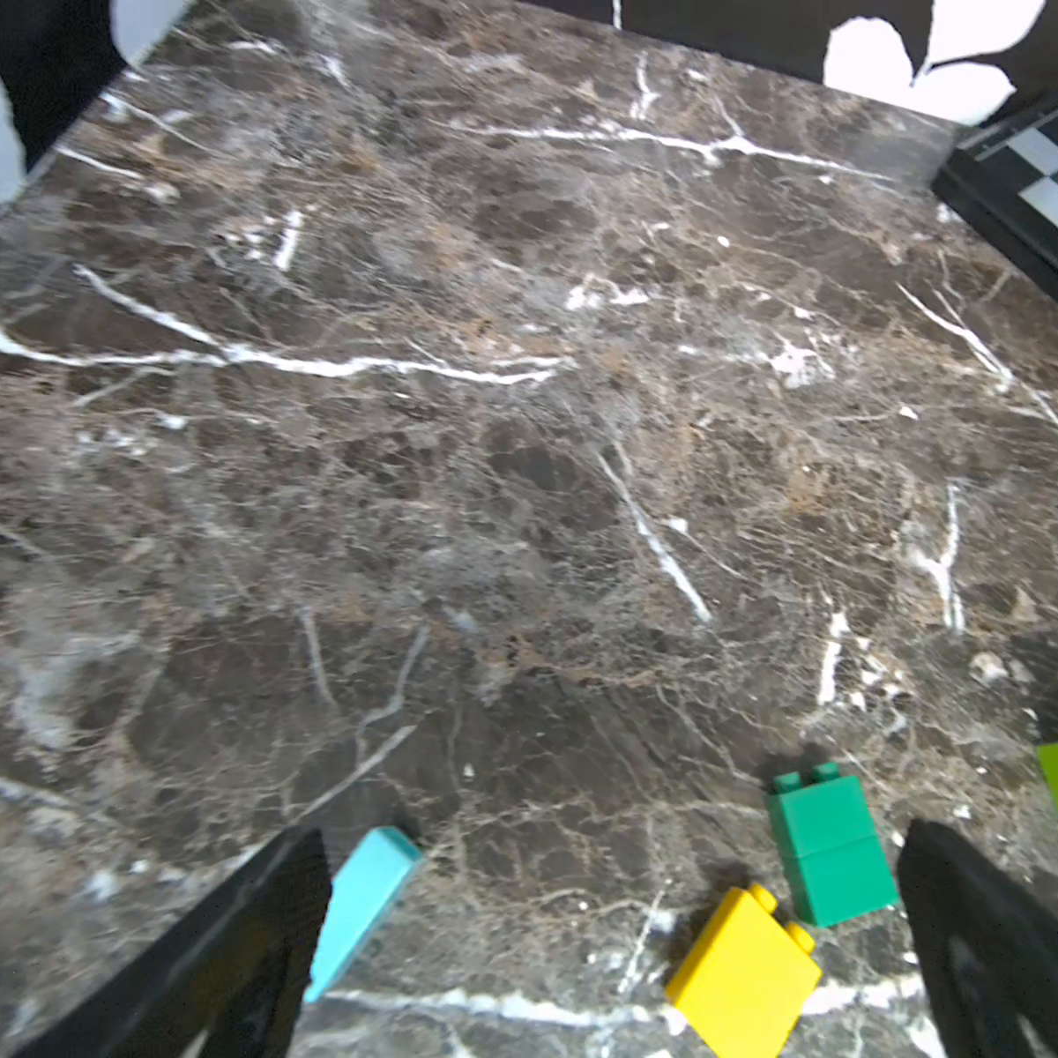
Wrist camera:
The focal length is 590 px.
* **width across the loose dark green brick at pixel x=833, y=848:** 1.4 inches
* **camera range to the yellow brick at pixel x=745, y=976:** 7.3 inches
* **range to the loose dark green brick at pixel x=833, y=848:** 8.0 inches
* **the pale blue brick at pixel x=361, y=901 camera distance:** 6.6 inches
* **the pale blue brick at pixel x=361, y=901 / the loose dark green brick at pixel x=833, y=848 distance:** 6.0 inches
